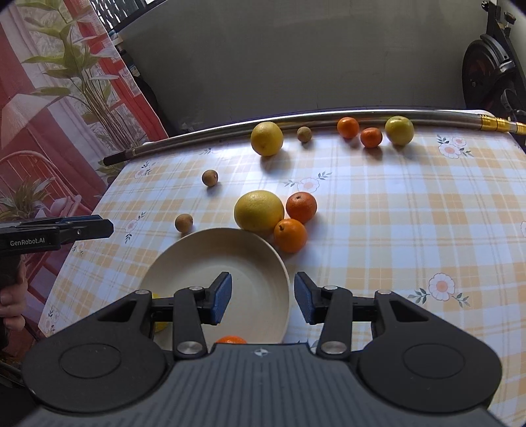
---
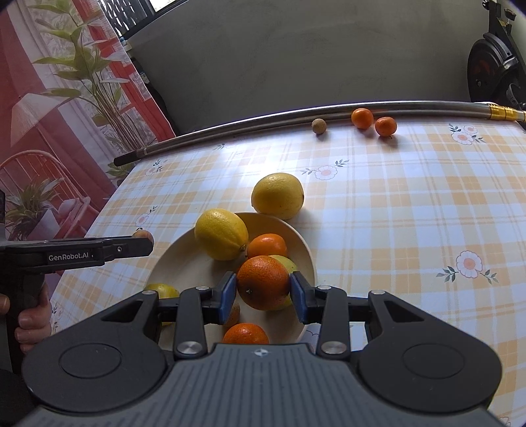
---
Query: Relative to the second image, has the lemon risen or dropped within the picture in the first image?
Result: Risen
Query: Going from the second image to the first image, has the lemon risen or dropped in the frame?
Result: Risen
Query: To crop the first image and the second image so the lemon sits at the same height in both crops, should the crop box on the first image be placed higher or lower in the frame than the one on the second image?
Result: Higher
